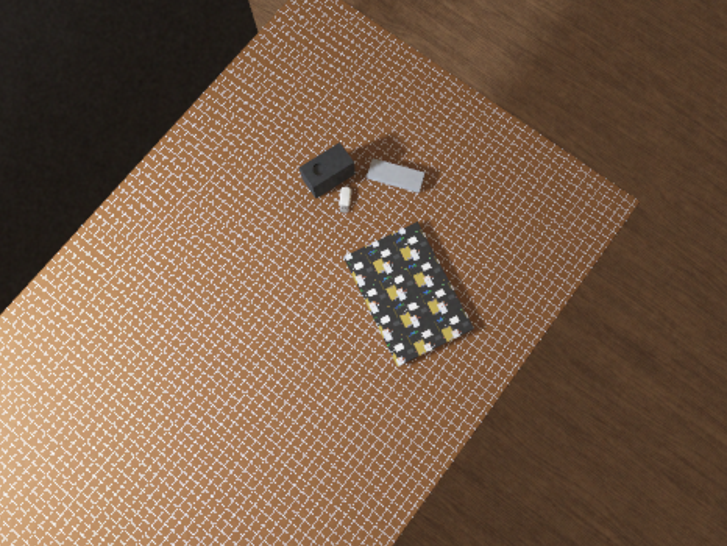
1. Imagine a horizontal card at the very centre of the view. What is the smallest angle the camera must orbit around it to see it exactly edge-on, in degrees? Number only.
76
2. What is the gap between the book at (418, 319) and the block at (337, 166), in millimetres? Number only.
117
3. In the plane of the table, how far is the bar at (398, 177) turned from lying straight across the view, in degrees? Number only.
17
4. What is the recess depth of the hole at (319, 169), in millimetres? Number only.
5
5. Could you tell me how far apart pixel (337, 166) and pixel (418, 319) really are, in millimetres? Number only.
287
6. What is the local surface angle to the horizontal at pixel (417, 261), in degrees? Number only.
0
